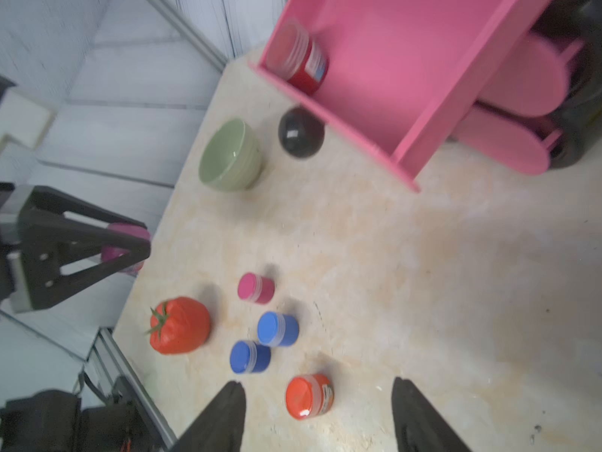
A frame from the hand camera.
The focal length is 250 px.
How much distance separates the camera from pixel 151,200? Use inches. Format: JSON
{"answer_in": 26.7}
Tell me: pixel 414,392 or the orange-red can located at 308,397, which is nearer the camera? Format: JSON
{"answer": "pixel 414,392"}
Compared with pixel 592,168, is pixel 33,79 farther from the camera? Format: JSON
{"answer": true}
Compared with pixel 516,167, is pixel 402,93 farther from the camera? Format: JSON
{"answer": false}
depth from camera for pixel 206,122
Use inches. Format: JSON
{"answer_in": 26.1}
